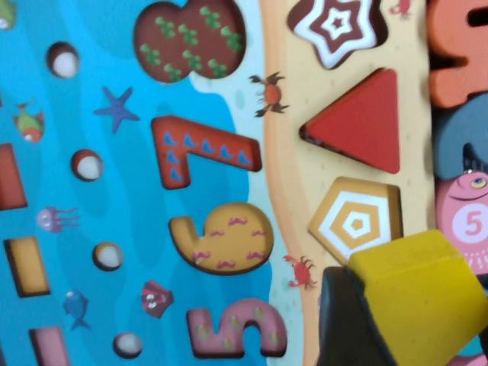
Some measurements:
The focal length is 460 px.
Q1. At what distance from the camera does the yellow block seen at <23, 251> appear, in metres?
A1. Around 0.173 metres

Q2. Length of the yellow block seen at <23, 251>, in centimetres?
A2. Around 2.3 centimetres

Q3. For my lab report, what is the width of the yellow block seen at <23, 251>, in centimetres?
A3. Around 1.2 centimetres

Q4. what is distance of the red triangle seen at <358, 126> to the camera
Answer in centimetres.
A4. Around 15.1 centimetres

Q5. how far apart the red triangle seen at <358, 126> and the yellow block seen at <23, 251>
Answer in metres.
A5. Around 0.129 metres

